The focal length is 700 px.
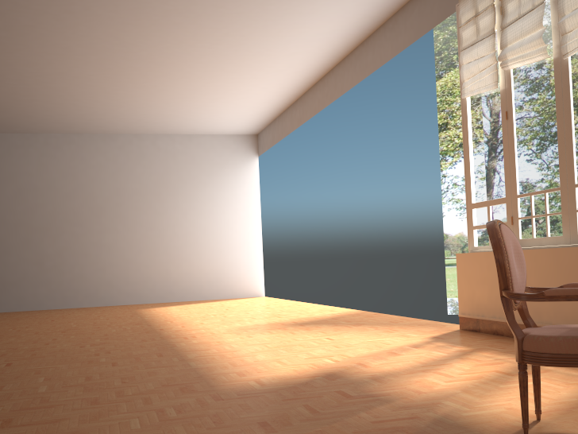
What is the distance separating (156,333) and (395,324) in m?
2.93

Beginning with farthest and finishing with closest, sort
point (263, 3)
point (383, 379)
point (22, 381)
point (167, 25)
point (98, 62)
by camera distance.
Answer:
point (98, 62) → point (167, 25) → point (263, 3) → point (22, 381) → point (383, 379)

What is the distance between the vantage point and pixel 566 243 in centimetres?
586

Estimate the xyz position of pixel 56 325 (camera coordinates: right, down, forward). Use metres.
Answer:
(-3.57, 1.67, 10.84)

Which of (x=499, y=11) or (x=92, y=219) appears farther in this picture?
(x=92, y=219)

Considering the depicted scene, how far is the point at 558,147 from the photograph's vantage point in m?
5.95

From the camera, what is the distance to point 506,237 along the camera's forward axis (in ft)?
10.1

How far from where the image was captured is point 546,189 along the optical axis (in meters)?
6.11

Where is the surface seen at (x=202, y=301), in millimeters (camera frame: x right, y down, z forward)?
(-1993, 1960, 16261)

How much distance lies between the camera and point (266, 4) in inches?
350

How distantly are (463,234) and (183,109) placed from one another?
610cm

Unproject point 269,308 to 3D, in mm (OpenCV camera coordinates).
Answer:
(-351, 1640, 12631)

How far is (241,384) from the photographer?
180 inches

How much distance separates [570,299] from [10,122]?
46.4 ft

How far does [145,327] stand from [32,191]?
25.4 ft

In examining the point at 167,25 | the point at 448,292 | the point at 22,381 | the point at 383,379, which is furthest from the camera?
the point at 448,292

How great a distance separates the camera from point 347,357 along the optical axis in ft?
18.5

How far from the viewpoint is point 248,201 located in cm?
1736

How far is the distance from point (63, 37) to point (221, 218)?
310 inches

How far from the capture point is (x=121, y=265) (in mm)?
16457

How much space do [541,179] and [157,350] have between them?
3891 millimetres

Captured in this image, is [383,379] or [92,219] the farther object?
[92,219]

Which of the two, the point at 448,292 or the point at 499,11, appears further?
the point at 448,292
